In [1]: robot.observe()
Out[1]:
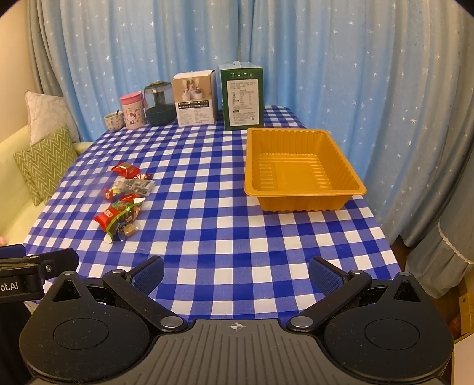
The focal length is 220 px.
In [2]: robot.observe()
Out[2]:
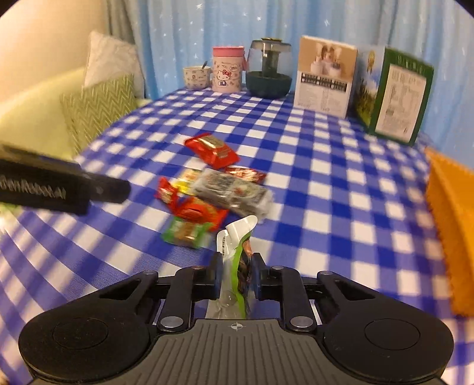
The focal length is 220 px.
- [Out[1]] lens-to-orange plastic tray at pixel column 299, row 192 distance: 35 cm.
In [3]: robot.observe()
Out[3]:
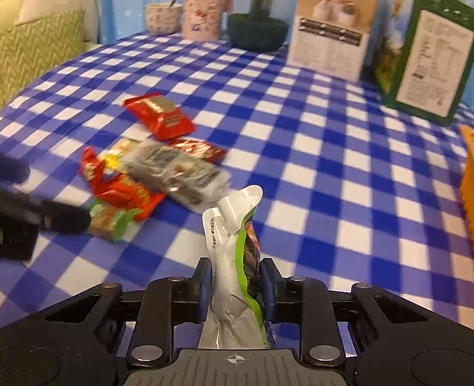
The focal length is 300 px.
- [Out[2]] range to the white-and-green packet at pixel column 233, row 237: 14 cm.
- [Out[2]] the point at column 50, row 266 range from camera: 17 cm.
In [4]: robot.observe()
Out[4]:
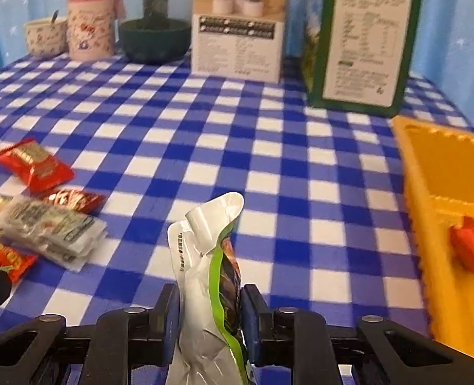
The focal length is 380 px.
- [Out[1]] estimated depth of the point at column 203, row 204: 43 cm.
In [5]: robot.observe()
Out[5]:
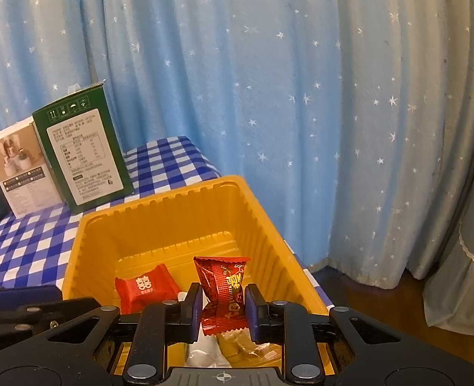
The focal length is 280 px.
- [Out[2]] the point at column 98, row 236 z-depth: 20 cm.
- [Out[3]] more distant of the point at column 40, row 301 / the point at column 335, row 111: The point at column 335, row 111.
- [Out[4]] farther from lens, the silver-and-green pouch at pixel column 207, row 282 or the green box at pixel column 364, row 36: The green box.
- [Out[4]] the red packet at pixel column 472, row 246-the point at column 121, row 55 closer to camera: The red packet at pixel column 472, row 246.
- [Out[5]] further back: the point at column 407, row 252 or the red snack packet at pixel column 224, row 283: The point at column 407, row 252.
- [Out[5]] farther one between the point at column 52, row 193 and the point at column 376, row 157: The point at column 376, row 157.
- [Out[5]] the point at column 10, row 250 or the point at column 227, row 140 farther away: The point at column 227, row 140.
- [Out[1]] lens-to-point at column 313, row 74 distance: 78 cm.
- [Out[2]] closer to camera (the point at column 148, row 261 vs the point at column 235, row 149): The point at column 148, row 261.
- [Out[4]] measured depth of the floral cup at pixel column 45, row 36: 59 cm.
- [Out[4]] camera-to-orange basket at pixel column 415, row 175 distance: 25 cm.
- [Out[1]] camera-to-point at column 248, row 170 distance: 40 cm.
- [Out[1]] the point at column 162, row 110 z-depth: 75 cm.
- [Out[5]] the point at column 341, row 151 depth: 87 cm.
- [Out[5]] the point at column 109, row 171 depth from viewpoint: 44 cm.
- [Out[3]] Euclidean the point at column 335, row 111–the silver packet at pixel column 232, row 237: 29 cm.
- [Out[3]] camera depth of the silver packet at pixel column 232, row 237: 14 cm.
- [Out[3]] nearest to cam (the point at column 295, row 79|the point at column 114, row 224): The point at column 114, row 224.
